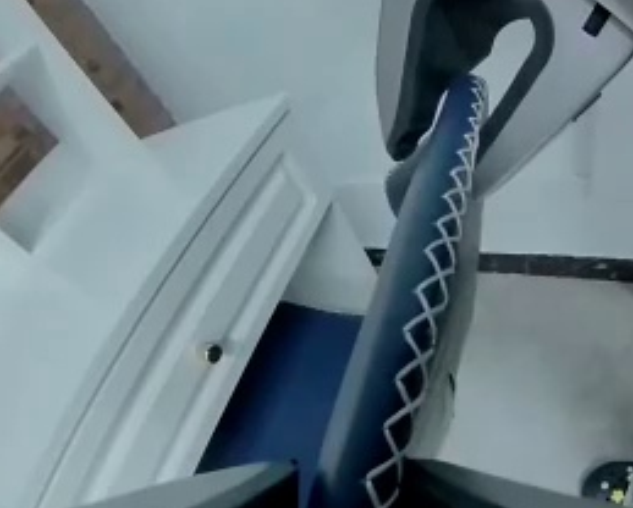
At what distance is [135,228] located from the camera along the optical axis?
38.1 centimetres

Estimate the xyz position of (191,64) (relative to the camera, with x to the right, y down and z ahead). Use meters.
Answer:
(-0.315, -0.482, 0.861)

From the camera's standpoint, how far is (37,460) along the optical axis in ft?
0.727

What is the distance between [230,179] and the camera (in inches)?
14.96

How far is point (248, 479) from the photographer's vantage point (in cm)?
8.8

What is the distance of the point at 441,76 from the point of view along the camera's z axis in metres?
0.164

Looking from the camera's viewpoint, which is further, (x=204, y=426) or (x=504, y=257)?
(x=504, y=257)

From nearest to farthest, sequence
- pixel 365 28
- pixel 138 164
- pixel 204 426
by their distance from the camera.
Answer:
pixel 204 426 < pixel 138 164 < pixel 365 28

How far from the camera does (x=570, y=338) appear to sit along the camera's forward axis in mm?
752

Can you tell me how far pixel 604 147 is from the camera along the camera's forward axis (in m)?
0.595

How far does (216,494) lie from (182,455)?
0.991 ft

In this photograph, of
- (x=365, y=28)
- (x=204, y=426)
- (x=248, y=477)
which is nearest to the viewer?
(x=248, y=477)

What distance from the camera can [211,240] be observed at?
1.179 feet

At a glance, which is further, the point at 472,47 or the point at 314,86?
the point at 314,86

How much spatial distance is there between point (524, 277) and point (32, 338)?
1044 millimetres

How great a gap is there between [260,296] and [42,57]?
0.552 meters

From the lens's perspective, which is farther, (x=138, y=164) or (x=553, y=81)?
(x=138, y=164)

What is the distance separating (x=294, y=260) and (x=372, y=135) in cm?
49.2

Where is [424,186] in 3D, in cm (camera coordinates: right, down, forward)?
(3.9, -2.5, 13.0)

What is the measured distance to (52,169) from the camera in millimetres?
681

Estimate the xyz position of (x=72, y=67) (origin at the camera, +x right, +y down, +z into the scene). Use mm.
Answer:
(-413, -323, 531)

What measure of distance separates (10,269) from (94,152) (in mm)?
286

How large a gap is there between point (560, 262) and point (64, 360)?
3.364 feet
